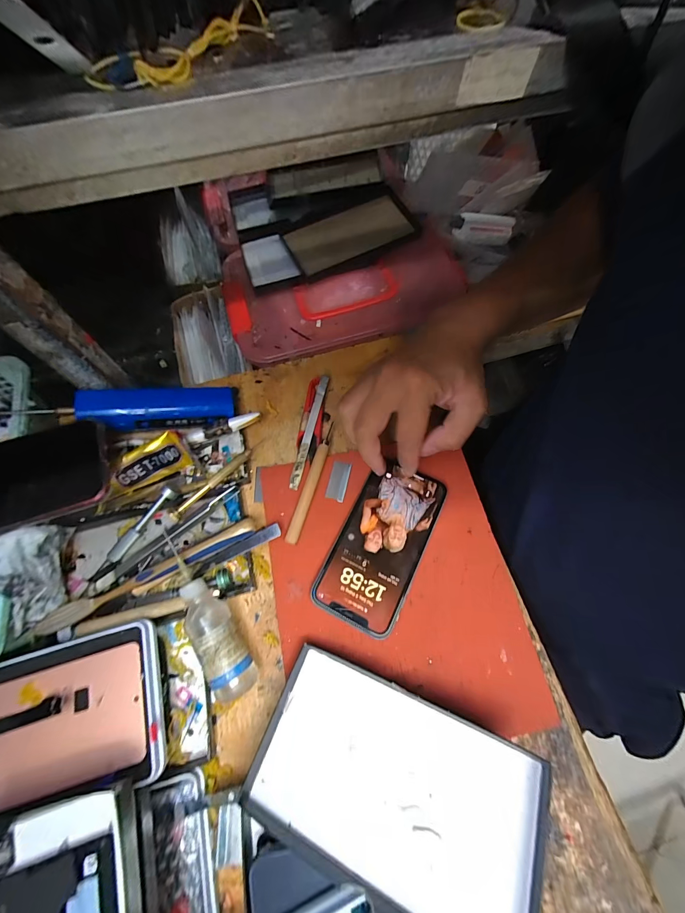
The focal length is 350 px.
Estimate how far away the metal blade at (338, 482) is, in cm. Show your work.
Opposite edges: (343, 462), (333, 500)
Real size across the line of sight: about 3.9 cm
Size in the image = sqrt((343 - 333)^2 + (500 - 462)^2) = 39 px
Distance = focal length * real size / size in the image = 350 * 3.9 / 39 = 35.0 cm
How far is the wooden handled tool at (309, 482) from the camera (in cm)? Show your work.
Opposite edges: (333, 421), (289, 544)
Real size across the line of sight: about 12.7 cm
Size in the image = sqrt((333 - 289)^2 + (544 - 421)^2) = 131 px
Distance = focal length * real size / size in the image = 350 * 12.7 / 131 = 33.9 cm
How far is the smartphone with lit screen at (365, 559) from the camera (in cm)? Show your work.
Opposite edges: (418, 474), (345, 622)
Real size across the line of sight: about 14.9 cm
Size in the image = sqrt((418 - 345)^2 + (622 - 474)^2) = 165 px
Distance = focal length * real size / size in the image = 350 * 14.9 / 165 = 31.6 cm
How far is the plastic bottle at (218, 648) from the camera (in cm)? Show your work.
Opposite edges: (189, 581), (242, 695)
Real size across the line of sight: about 10.1 cm
Size in the image = sqrt((242 - 189)^2 + (695 - 581)^2) = 126 px
Distance = focal length * real size / size in the image = 350 * 10.1 / 126 = 28.1 cm
